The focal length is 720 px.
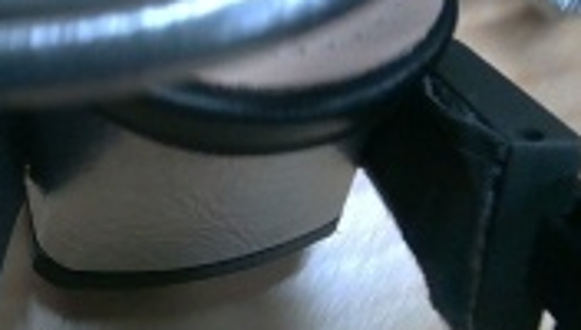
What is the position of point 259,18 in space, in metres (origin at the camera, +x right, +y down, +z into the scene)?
(-0.003, -0.015, 0.073)

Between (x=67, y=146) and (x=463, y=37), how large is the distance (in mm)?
109

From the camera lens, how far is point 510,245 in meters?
0.083

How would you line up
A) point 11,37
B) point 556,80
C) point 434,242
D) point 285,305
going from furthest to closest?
1. point 556,80
2. point 285,305
3. point 434,242
4. point 11,37

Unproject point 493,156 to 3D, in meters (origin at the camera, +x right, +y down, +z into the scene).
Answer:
(0.020, -0.001, 0.080)

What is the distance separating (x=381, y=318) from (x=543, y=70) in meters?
0.072

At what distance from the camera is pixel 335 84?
0.259 feet

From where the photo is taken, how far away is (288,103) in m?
0.076

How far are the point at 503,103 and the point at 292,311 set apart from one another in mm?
54

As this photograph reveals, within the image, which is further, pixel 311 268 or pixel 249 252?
pixel 311 268

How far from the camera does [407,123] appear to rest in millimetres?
94

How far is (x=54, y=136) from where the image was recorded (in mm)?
81

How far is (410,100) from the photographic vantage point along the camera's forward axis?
9.2 cm

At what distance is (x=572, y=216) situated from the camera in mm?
82

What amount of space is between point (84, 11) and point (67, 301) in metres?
0.060

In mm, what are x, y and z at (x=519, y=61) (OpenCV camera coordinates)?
(49, -23, 166)

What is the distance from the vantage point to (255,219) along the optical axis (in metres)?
0.093

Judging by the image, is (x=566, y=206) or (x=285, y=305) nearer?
(x=566, y=206)

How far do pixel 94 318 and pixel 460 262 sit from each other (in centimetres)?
5.8

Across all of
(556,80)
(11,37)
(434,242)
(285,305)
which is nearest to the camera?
(11,37)

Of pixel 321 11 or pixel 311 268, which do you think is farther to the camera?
pixel 311 268

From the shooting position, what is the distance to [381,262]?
13.3 centimetres

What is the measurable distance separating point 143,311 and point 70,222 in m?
0.030
